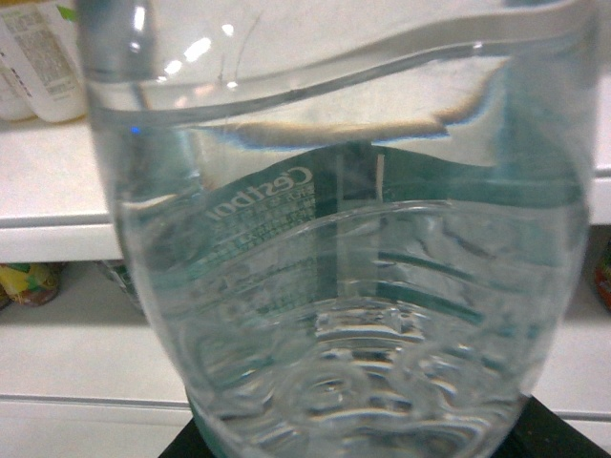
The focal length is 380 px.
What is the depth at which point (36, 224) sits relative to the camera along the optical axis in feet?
0.85

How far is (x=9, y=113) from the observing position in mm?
393

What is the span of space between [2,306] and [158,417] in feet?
1.16

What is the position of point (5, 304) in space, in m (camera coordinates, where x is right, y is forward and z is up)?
(-0.484, 0.598, -0.108)

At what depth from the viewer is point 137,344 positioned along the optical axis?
51.8 cm

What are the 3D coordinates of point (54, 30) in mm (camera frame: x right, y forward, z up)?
(-223, 329, 180)

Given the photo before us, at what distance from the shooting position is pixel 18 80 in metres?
0.35

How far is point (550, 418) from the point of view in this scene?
0.231 ft

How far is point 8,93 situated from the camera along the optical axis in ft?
1.24

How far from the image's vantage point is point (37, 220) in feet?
0.84

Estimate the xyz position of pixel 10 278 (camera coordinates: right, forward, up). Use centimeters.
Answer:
(-43.5, 54.7, -6.0)

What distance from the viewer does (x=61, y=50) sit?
13.37 inches

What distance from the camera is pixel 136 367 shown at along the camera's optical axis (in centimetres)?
49.3
